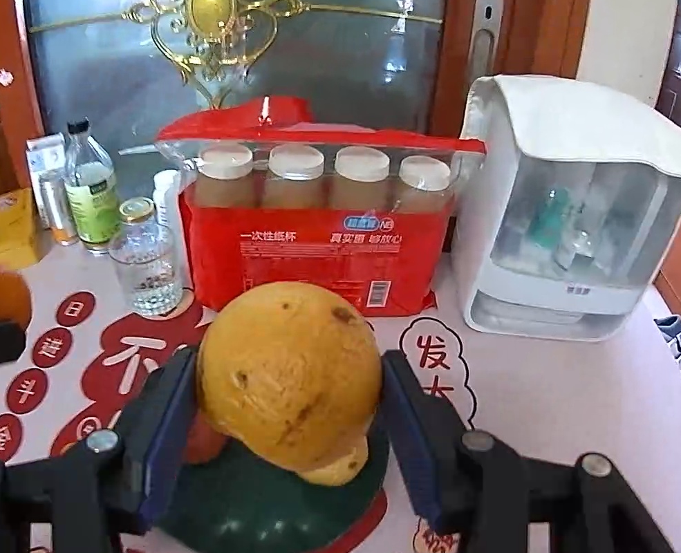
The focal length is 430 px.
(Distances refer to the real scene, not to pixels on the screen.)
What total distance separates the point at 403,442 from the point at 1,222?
2.256 ft

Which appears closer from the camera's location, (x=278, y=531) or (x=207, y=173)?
(x=278, y=531)

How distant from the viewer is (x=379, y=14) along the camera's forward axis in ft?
1.471

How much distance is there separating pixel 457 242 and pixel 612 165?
22.3 centimetres

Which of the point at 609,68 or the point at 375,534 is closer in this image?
the point at 375,534

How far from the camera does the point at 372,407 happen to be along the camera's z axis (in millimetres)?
106

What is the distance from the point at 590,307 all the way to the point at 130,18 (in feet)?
2.258

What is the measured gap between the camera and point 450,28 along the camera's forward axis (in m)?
0.445

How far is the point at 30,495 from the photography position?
2.18 inches

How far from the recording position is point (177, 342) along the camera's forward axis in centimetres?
44.8

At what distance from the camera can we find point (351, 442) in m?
0.103

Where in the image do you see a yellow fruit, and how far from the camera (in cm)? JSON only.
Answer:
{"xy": [287, 375], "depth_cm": 9.4}

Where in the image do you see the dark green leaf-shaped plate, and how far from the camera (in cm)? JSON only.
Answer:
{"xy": [287, 520], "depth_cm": 31.0}

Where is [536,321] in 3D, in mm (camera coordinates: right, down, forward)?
(250, 60, 496)

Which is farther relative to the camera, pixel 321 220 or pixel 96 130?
pixel 96 130

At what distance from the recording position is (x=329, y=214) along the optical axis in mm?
405

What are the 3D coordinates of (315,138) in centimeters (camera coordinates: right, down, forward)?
(-2.2, -13.0, 38.5)

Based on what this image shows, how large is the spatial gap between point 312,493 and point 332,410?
0.283 meters

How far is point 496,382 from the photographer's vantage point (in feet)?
1.476
